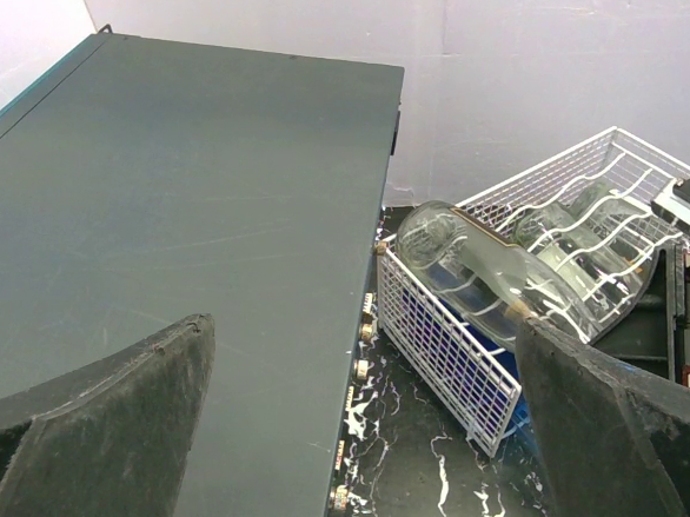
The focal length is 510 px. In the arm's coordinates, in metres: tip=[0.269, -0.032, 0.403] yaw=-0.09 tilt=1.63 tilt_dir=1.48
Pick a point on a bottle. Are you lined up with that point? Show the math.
Bottle: at (478, 271)
Going straight down, the gripper lands at: (368, 458)
Error right in the image ≈ 0.097 m
Error up in the image ≈ 0.226 m
Image right, in the arm's axes = (cos(yaw), sin(yaw)) = (cos(-0.09), sin(-0.09)) = (0.996, -0.090)
Image up, in the arm's axes = (-sin(yaw), cos(yaw)) = (0.090, 0.996)
Move = error right × image right + error up × image up = 0.097 × (0.996, -0.090) + 0.226 × (0.090, 0.996) = (0.117, 0.216) m
Goal = tip + move = (0.269, -0.032) + (0.117, 0.216) = (0.386, 0.184) m
Length of the move = √(0.117² + 0.216²) = 0.246 m
Lined up (within 0.02 m)? 0.246 ≥ 0.02, so no
